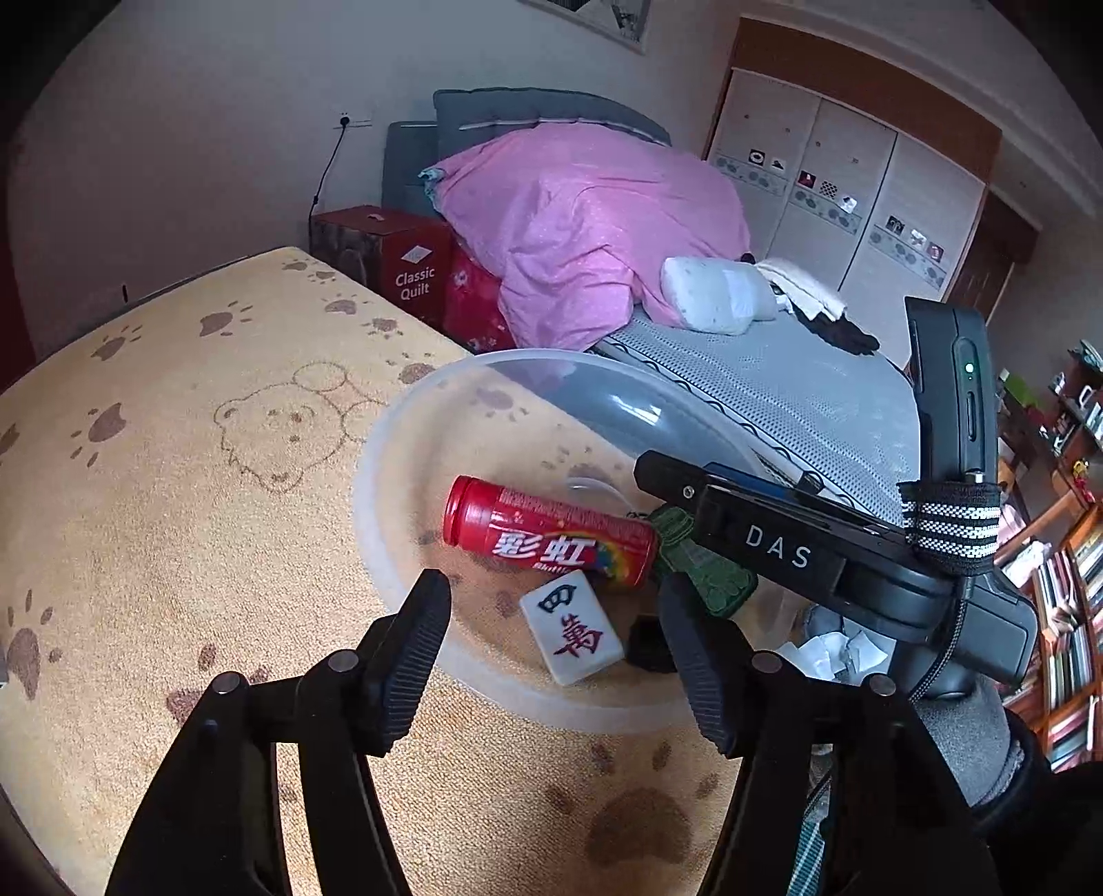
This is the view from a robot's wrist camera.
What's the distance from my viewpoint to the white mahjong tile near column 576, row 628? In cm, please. 15.9 cm
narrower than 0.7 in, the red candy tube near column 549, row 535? no
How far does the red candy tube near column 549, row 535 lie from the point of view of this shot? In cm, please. 17.5 cm
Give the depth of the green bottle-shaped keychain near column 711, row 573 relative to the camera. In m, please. 0.190 m
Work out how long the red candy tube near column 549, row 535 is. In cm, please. 9.3 cm
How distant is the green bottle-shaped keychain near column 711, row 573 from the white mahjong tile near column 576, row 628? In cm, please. 7.4 cm
